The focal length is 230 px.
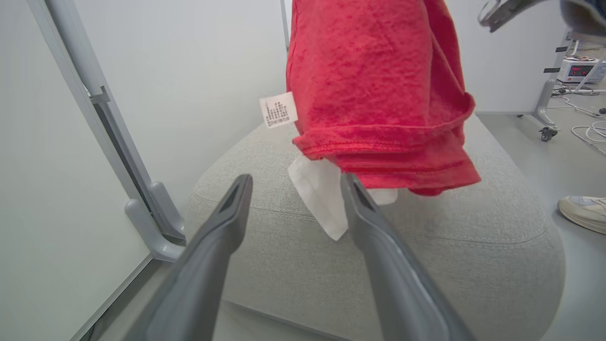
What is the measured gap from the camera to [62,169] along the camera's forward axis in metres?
0.428

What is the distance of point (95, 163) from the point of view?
0.485 meters

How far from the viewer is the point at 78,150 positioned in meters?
0.453

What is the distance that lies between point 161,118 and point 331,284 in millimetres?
616

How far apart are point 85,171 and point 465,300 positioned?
68.7 cm

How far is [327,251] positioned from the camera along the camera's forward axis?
297 mm

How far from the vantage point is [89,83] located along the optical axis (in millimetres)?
468

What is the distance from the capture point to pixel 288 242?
316 mm

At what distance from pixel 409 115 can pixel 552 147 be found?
4.406ft

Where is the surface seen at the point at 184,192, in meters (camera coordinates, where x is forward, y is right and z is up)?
(0.734, -0.379, -0.093)

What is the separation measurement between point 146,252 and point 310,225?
55.9cm

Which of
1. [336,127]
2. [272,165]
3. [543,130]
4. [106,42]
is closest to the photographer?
[336,127]

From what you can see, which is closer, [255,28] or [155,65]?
[155,65]

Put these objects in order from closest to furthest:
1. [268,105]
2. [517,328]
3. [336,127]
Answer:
1. [336,127]
2. [268,105]
3. [517,328]

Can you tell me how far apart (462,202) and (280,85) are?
1.255 meters

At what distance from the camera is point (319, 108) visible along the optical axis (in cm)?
17.4

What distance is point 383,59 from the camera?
15.4 cm

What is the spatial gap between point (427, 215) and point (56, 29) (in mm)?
701

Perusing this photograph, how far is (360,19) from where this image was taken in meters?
0.153

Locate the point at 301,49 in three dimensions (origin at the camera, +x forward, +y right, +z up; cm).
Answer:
(18.8, -0.1, 9.2)

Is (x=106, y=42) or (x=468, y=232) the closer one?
(x=468, y=232)

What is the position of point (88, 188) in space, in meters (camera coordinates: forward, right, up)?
(0.474, -0.458, -0.054)
